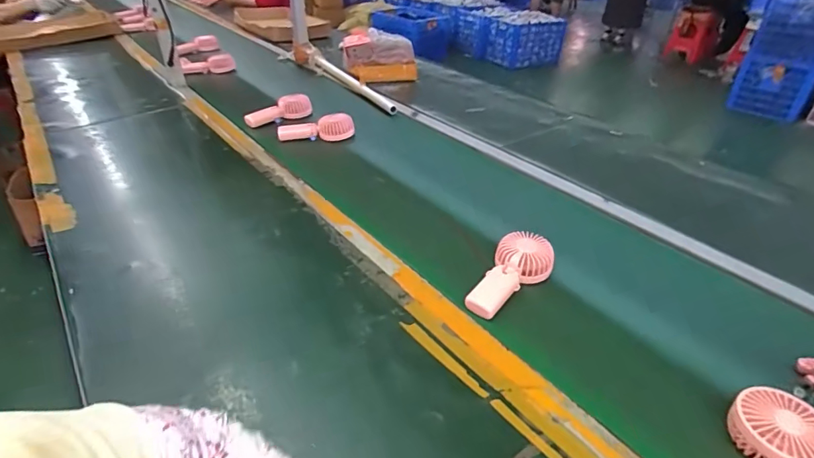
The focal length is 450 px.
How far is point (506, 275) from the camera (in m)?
0.657
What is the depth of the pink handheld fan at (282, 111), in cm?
119.7
